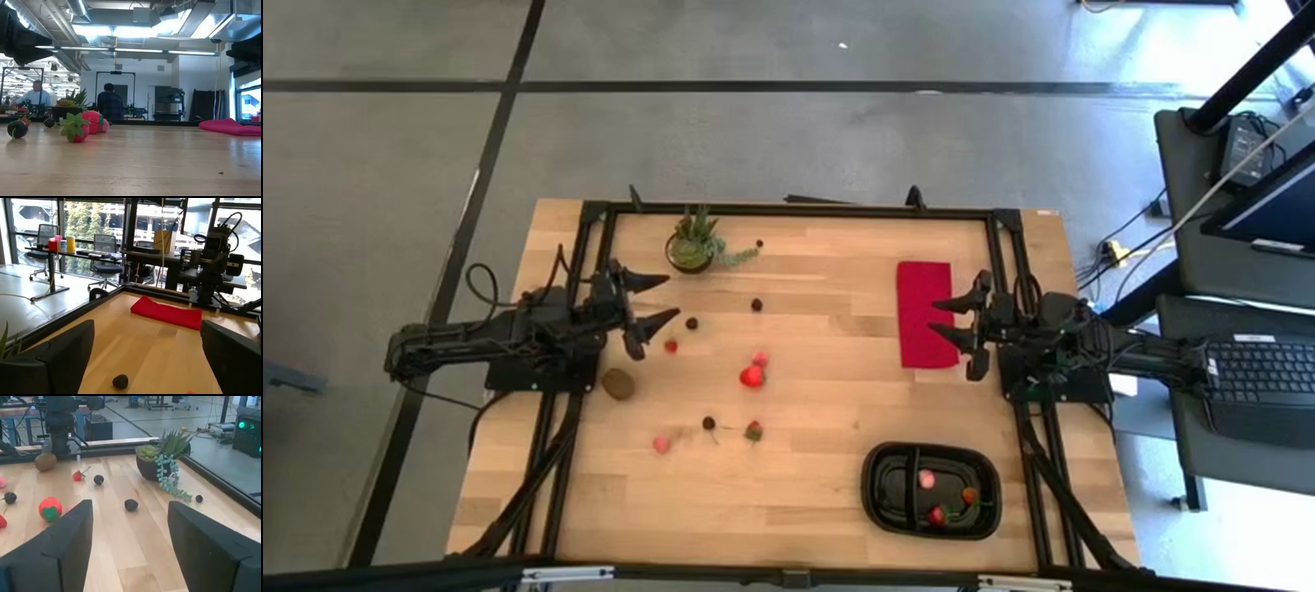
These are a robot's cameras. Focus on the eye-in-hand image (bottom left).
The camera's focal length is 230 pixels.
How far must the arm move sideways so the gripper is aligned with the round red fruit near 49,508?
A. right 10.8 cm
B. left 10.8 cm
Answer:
B
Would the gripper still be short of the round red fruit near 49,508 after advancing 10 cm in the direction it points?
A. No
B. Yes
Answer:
B
